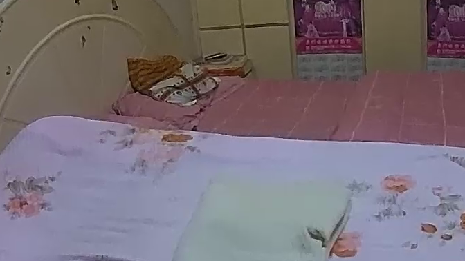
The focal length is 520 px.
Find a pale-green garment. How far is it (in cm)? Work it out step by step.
Position in the image: (253, 250)
Edge pixels: (179, 243), (327, 259)
Span in the image = √((327 − 179)² + (259 − 243)²) = 149 px
Physical span ≈ 18.5 cm
Distance from the camera = focal length × physical span / span in the image = 520 × 18.5 / 149 = 64.6 cm
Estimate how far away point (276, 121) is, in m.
1.953
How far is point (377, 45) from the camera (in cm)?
277.7
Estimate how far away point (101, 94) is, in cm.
194.9
